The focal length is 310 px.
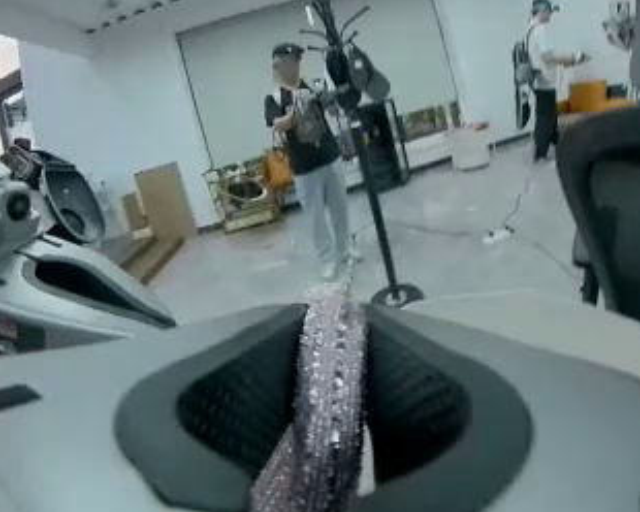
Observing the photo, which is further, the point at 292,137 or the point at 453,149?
the point at 453,149

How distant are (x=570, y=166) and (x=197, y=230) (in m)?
4.251

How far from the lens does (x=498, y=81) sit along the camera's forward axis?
3.408 meters

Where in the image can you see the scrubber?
(323, 449)

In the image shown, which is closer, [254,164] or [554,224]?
[554,224]

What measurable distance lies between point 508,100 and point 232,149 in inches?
153.98

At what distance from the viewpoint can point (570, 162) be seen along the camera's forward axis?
0.842ft

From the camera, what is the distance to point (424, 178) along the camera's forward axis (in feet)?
11.762

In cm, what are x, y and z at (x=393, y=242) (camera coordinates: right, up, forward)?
(57.1, 9.2, 243.3)

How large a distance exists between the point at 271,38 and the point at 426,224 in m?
2.950

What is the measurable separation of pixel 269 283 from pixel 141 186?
2.547 m

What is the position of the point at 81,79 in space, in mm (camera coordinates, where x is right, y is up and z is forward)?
(-3236, 2065, 3107)

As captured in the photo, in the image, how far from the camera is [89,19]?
2533 mm

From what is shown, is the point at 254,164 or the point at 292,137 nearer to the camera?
the point at 292,137

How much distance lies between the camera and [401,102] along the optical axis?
3.652 metres

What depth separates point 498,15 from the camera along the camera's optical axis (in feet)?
9.856

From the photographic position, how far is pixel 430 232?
2370 mm

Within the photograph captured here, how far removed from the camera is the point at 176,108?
342.7cm
